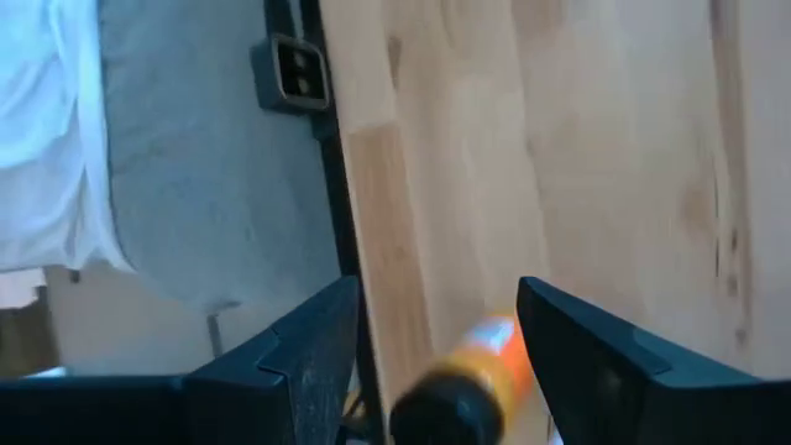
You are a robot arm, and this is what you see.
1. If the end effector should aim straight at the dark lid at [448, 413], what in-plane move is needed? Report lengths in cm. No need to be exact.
right: 1 cm and down: 7 cm
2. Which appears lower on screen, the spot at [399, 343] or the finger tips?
the spot at [399, 343]
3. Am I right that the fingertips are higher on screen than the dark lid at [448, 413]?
yes
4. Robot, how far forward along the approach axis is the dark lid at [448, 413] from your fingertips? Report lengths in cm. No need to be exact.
3 cm
